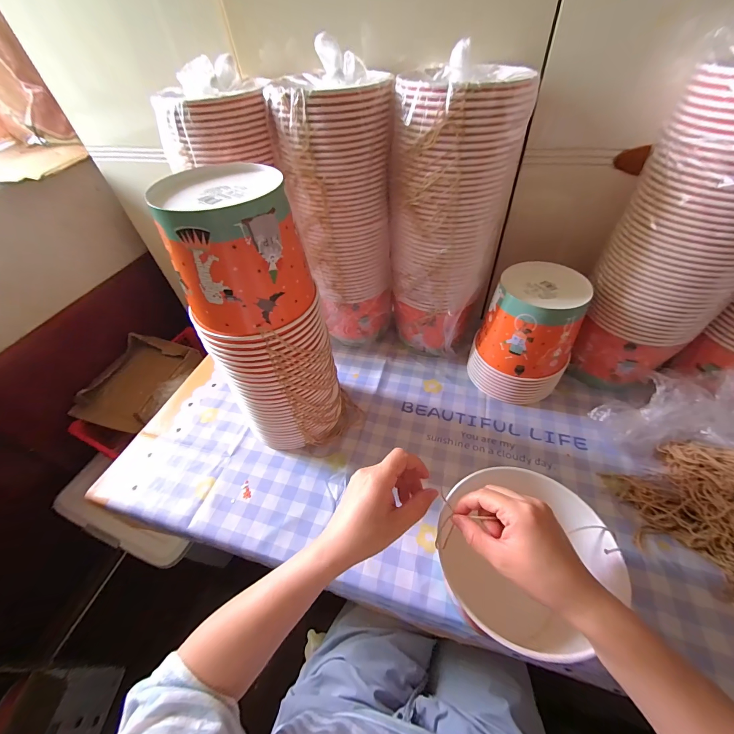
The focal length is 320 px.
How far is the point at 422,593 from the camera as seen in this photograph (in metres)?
0.399

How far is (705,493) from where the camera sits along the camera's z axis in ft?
1.364

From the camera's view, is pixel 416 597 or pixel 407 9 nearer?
pixel 416 597

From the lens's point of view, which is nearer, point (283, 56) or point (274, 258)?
point (274, 258)

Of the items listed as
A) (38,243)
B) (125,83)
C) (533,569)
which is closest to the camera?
(533,569)

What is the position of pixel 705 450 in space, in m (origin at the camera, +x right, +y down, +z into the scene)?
(0.474, 0.116, 0.446)

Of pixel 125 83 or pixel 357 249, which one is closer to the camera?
pixel 357 249

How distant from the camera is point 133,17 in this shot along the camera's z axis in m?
1.371

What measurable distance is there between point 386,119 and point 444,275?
8.85 inches

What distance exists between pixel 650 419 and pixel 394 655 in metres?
0.520

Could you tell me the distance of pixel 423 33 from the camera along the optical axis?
680 mm

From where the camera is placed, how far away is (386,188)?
1.573 feet

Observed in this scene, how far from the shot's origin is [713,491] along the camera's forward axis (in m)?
0.410

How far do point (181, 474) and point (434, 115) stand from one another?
0.622 meters

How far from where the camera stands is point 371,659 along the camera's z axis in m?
0.453

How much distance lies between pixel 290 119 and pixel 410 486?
465mm

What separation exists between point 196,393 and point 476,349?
1.841 feet

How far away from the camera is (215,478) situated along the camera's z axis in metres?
0.516

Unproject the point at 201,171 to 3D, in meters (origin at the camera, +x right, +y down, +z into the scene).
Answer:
(-0.181, -0.213, 0.348)

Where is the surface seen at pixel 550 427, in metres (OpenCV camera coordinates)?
(0.317, 0.104, 0.548)

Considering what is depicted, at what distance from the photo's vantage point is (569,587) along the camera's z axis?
9.20 inches

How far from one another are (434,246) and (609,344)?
348 millimetres

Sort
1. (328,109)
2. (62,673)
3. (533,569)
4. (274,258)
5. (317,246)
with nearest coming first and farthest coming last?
(533,569) < (274,258) < (328,109) < (317,246) < (62,673)
